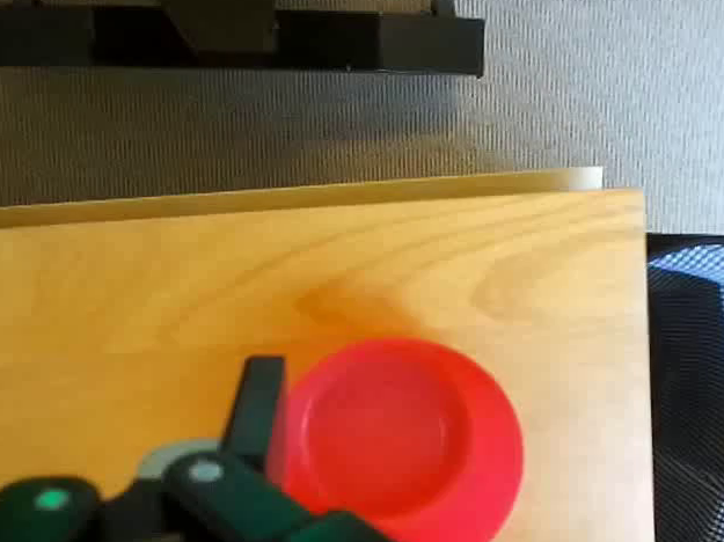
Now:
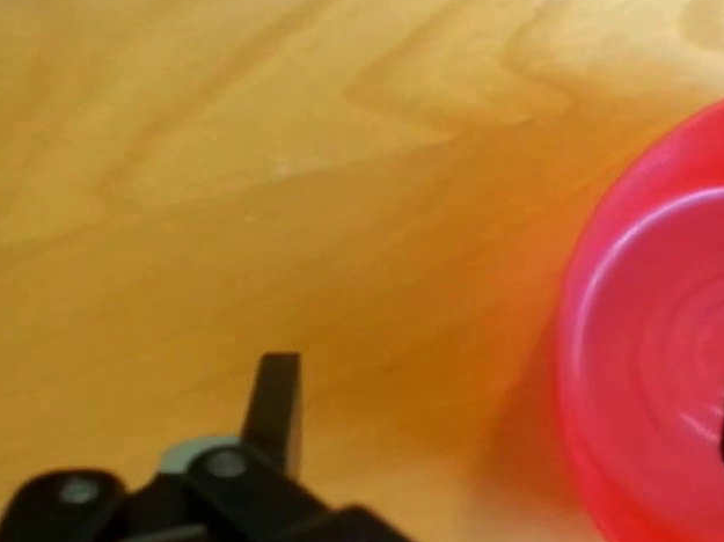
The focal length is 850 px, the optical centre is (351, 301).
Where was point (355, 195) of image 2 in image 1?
[291, 355]
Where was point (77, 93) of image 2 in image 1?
[157, 282]
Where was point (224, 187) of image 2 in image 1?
[226, 341]
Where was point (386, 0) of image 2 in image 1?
[323, 260]
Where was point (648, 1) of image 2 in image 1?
[454, 282]
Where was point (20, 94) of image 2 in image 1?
[127, 278]
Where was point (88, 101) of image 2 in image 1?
[162, 287]
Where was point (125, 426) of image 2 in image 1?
[160, 452]
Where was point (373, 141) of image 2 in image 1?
[305, 330]
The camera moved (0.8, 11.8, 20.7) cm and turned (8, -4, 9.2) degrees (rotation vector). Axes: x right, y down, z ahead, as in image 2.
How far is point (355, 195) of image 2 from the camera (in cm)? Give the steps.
Same point in image 1: (291, 355)
Lens distortion: small
With the camera's turn undone = (291, 355) rotated by (-8, 4, -9.2) degrees = (369, 480)
Disparity in y = 480 - 195 = 285 px
Pixels from centre = 480 - 301 = 179 px
Depth = (focal length * move down - pixels from centre * move ahead) / disparity = (850 * 11.8 - 179 * 20.7) / 285 = (10030 - 3705.3) / 285 = 6324.7 / 285 = 22.2 cm
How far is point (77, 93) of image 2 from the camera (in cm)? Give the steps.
Same point in image 1: (157, 282)
Lens distortion: small
With the camera's turn undone = (157, 282) rotated by (-8, 4, -9.2) degrees = (226, 427)
Disparity in y = 427 - 93 = 334 px
Pixels from centre = 427 - 301 = 126 px
Depth = (focal length * move down - pixels from centre * move ahead) / disparity = (850 * 11.8 - 126 * 20.7) / 334 = (10030 - 2608.2) / 334 = 7421.8 / 334 = 22.2 cm
